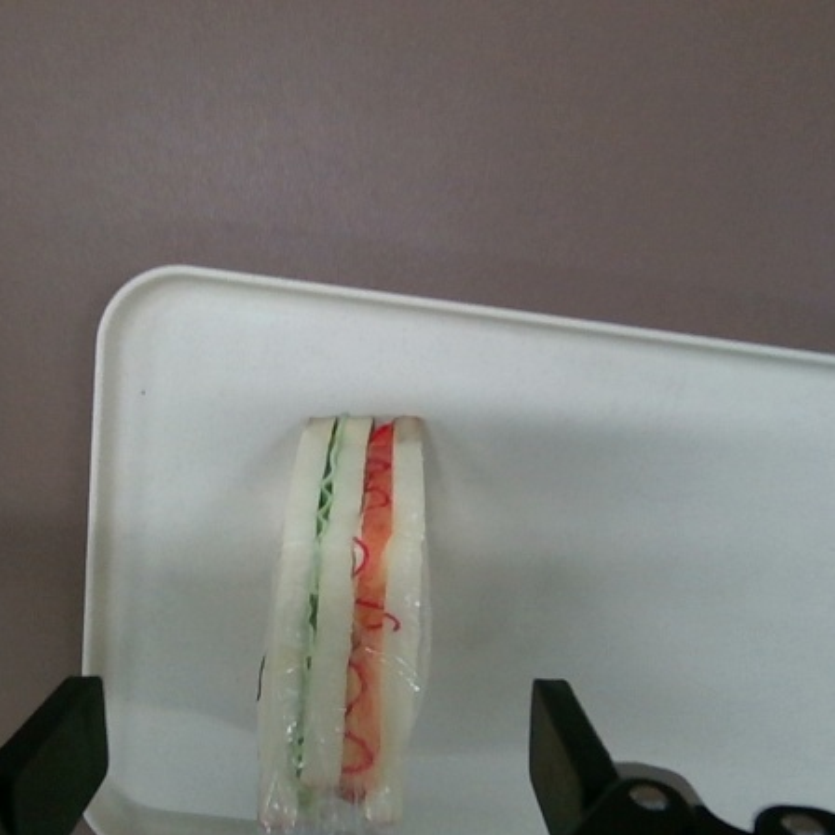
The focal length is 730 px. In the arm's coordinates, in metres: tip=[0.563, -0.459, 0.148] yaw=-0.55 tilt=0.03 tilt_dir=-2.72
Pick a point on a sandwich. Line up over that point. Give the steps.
Sandwich: at (342, 625)
Going straight down, the gripper lands at: (344, 565)
Error right in the image ≈ 0.000 m
Error up in the image ≈ -0.017 m
Image right, in the arm's axes = (cos(yaw), sin(yaw)) = (cos(-0.55), sin(-0.55)) = (0.853, -0.523)
Image up, in the arm's axes = (-sin(yaw), cos(yaw)) = (0.523, 0.853)
Move = error right × image right + error up × image up = 0.000 × (0.853, -0.523) + (-0.017) × (0.523, 0.853) = (-0.009, -0.015) m
New position = tip + move = (0.563, -0.459) + (-0.009, -0.015) = (0.554, -0.474) m
Length of the move = √((-0.009)² + (-0.015)²) = 0.017 m
Lined up before the move (within 0.02 m)? 0.017 < 0.02, so yes
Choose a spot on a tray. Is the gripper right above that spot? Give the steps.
Tray: at (670, 541)
Going straight down, the gripper lands at: (344, 565)
Error right in the image ≈ 0.135 m
Error up in the image ≈ -0.012 m (measured parallel to the ground, though from here the point appears above the landing spot)
Image right, in the arm's axes = (cos(yaw), sin(yaw)) = (cos(-0.55), sin(-0.55)) = (0.853, -0.523)
Image up, in the arm's axes = (-sin(yaw), cos(yaw)) = (0.523, 0.853)
Move = error right × image right + error up × image up = 0.135 × (0.853, -0.523) + (-0.012) × (0.523, 0.853) = (0.109, -0.081) m
New position = tip + move = (0.563, -0.459) + (0.109, -0.081) = (0.672, -0.540) m
Length of the move = √(0.109² + (-0.081)²) = 0.136 m
Lined up (within 0.02 m)? 0.136 ≥ 0.02, so no
